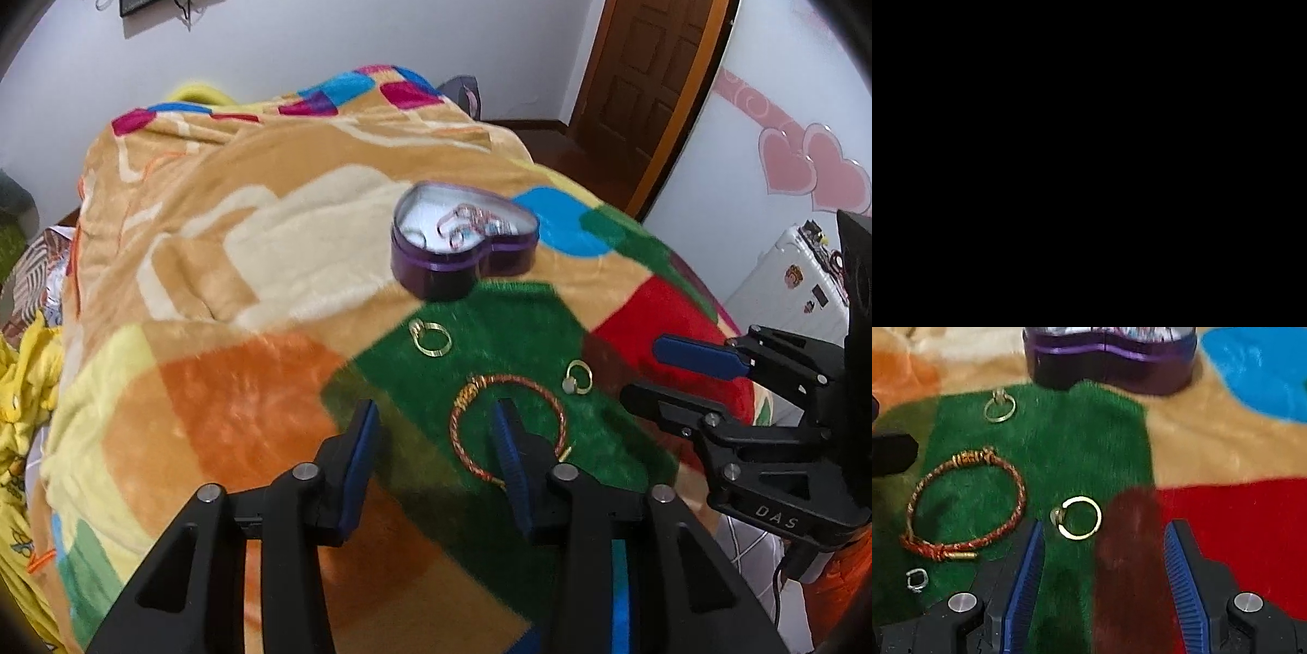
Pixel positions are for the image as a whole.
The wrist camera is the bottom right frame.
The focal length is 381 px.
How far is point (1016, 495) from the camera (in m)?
0.166
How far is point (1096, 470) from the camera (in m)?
0.173
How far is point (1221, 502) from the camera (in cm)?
15.2
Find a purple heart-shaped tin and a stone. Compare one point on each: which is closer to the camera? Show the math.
Purple heart-shaped tin: at (1111, 344), depth ≈ 19.6 cm
Stone: at (1058, 515), depth ≈ 15.8 cm
Depths: 15.8 < 19.6
Closer to the camera: stone
